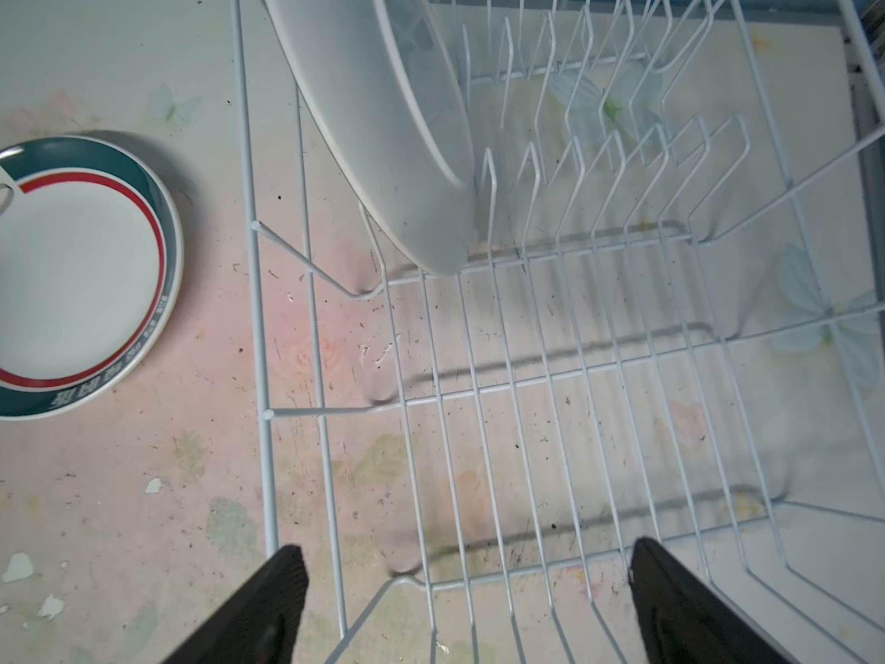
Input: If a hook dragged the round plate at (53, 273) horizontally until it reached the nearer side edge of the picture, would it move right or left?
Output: Left
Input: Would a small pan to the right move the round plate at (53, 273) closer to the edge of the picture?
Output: Yes
